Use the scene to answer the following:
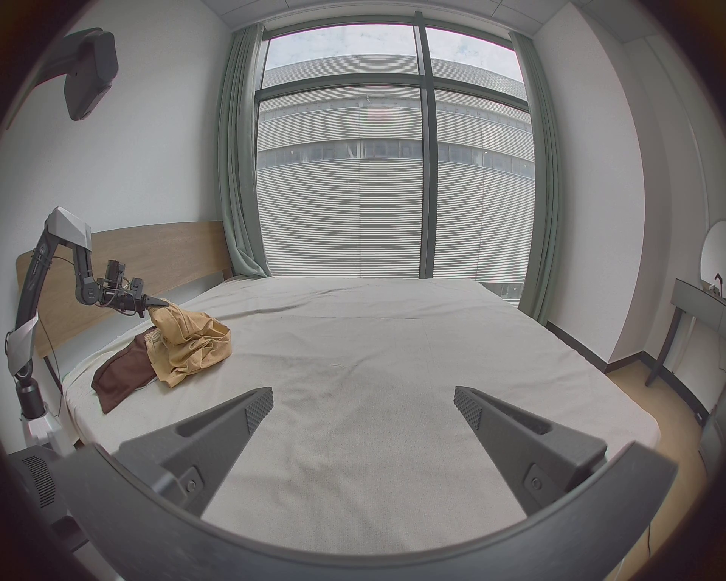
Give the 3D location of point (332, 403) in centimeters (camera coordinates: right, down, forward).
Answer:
(-6.8, 24.9, 39.4)

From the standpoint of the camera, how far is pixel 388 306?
0.919m

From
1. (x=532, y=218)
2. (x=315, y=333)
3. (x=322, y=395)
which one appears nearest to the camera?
(x=322, y=395)

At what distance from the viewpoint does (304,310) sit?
0.875 meters

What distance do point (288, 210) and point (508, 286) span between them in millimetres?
1945

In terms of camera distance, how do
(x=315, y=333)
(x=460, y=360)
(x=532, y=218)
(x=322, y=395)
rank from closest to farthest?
(x=322, y=395)
(x=460, y=360)
(x=315, y=333)
(x=532, y=218)

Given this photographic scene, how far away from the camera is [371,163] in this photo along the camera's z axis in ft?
4.407

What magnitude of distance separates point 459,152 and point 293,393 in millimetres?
1758

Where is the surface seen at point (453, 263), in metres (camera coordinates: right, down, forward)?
(0.710, -0.215, 1.447)

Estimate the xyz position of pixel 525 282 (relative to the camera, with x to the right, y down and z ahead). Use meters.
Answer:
(1.375, -0.066, 1.359)

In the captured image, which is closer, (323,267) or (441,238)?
(441,238)

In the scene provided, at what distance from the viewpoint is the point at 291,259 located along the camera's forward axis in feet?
4.993

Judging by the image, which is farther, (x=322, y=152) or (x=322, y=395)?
(x=322, y=152)

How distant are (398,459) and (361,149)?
5.654 ft

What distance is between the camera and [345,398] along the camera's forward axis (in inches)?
16.02

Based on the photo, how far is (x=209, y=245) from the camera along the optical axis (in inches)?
47.64

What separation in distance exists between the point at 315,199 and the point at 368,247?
557mm

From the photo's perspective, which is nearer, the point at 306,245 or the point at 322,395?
the point at 322,395

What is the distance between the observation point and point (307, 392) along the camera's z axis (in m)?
0.424

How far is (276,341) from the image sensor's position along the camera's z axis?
24.62 inches

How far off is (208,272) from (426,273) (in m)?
1.644

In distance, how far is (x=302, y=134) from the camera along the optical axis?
4.149ft

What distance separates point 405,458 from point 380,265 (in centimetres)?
137.9
